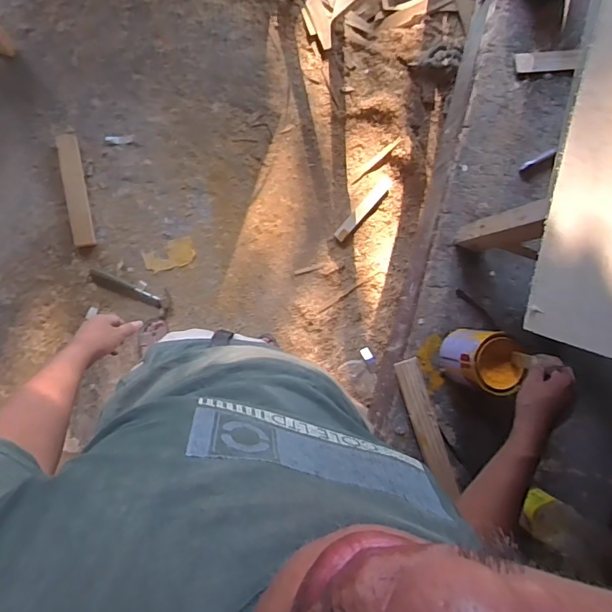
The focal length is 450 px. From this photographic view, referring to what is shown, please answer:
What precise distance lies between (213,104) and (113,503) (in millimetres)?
1612

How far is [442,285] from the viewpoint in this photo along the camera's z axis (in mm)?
903

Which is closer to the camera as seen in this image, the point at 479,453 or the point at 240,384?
the point at 240,384

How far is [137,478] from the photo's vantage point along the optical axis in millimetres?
253

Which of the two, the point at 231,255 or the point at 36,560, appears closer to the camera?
the point at 36,560

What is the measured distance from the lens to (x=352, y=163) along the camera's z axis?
171.5cm

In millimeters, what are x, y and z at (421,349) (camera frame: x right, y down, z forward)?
(230, 87, 900)

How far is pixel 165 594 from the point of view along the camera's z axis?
20.4cm

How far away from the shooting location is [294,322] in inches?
65.21

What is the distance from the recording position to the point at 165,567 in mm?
213

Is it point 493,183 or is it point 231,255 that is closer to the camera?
point 493,183

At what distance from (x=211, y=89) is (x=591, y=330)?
155.1 cm

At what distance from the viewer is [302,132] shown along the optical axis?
5.504 ft

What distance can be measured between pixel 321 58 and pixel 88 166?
0.94 meters

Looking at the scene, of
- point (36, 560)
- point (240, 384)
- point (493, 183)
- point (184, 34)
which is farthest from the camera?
point (184, 34)

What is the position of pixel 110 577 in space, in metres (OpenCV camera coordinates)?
(-0.090, 0.125, 0.208)

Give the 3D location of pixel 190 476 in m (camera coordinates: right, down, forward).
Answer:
(-0.067, 0.098, 0.258)

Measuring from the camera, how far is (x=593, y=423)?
0.91 meters

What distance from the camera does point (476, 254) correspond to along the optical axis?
92.6 cm

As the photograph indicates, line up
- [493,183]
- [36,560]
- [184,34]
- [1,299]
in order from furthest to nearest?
[184,34] → [1,299] → [493,183] → [36,560]

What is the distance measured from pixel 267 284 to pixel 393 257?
1.620ft

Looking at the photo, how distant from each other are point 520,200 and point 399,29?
1223 mm

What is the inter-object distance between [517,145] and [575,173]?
21.44 inches
